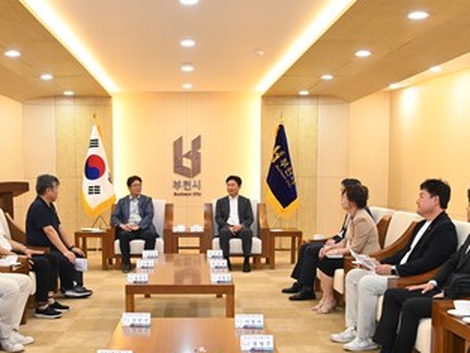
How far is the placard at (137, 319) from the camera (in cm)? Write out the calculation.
Edge pixels: (121, 319), (151, 319)
Actual size ≈ 17.2 cm
Size in the image = 151 − 121 = 30 px
Focal length ≈ 600 px
Depth = focal length × actual size / size in the image = 600 × 17.2 / 30 = 344.0 cm
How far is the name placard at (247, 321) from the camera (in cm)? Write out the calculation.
Edge pixels: (234, 321), (264, 321)
Actual size ≈ 17.1 cm
Size in the image = 264 − 234 = 30 px
Depth = focal length × actual size / size in the image = 600 × 17.1 / 30 = 342.0 cm
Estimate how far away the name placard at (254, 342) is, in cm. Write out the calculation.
Edge pixels: (239, 342), (274, 342)
Actual size ≈ 15.6 cm
Size in the image = 274 − 239 = 35 px
Depth = focal length × actual size / size in the image = 600 × 15.6 / 35 = 267.4 cm
